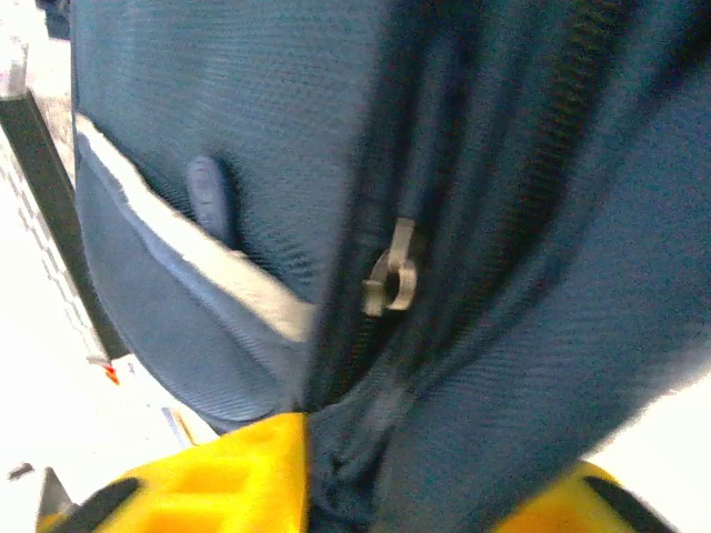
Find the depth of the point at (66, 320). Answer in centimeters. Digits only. 73.5
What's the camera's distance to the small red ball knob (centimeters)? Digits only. Not in frame
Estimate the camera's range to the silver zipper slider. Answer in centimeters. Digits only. 7.9
